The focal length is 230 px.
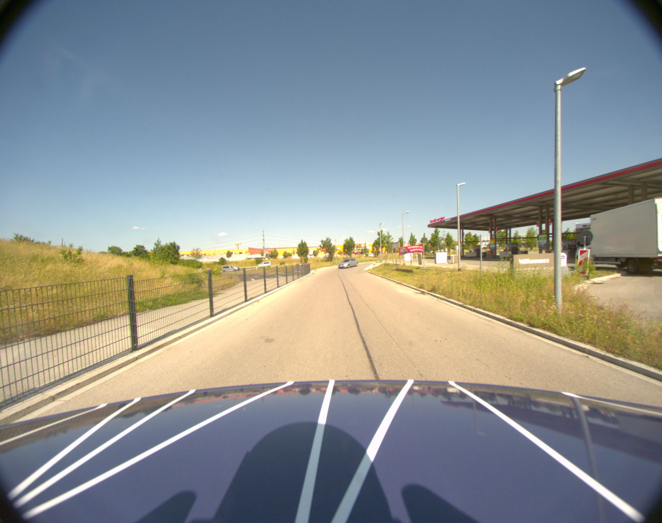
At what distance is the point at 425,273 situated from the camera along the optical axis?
50.4ft

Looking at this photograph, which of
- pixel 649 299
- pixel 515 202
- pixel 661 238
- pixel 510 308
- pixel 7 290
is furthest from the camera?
pixel 515 202

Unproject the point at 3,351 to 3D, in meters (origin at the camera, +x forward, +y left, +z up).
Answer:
(5.58, 7.88, -2.08)

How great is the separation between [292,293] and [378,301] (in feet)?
17.3

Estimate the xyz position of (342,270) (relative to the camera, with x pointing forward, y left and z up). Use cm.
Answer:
(3390, -146, -92)

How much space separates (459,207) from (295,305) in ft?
34.8

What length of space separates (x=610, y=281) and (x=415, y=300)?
343 inches

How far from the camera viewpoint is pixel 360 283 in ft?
52.4

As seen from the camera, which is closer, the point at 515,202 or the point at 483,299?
the point at 483,299

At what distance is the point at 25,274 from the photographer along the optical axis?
1073 centimetres

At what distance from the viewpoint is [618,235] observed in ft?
36.7

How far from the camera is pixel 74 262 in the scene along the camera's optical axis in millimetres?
15578

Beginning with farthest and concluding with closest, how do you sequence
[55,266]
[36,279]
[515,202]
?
[515,202]
[55,266]
[36,279]

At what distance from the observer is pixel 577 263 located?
9.67m

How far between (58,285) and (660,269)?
88.0 feet

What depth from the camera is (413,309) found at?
7658 millimetres

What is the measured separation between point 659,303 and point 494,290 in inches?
158

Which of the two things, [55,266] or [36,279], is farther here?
[55,266]

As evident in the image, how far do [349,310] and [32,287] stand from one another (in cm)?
1410

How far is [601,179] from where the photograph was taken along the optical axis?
16.7 meters

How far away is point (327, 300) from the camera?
32.4 feet

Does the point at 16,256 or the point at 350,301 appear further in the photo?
the point at 16,256

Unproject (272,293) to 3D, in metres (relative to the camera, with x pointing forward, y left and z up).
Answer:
(12.48, 3.23, -1.58)
